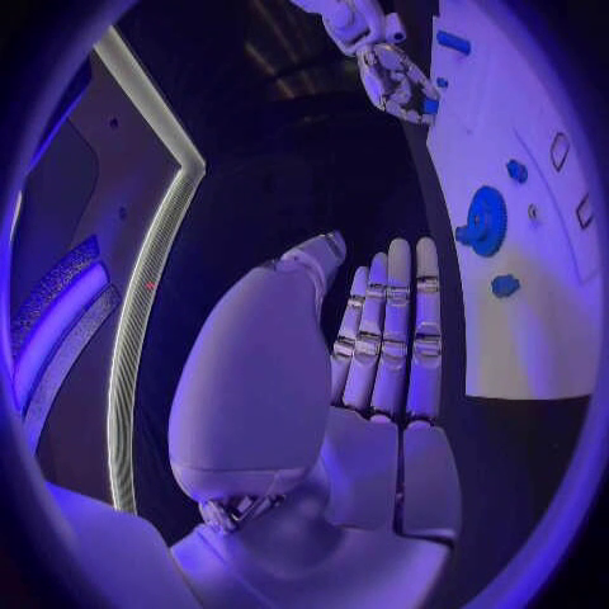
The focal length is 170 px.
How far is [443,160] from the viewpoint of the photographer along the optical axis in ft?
0.672

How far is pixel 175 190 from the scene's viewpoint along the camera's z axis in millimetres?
1227

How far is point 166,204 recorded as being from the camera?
3.798 feet

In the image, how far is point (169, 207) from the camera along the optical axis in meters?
1.178
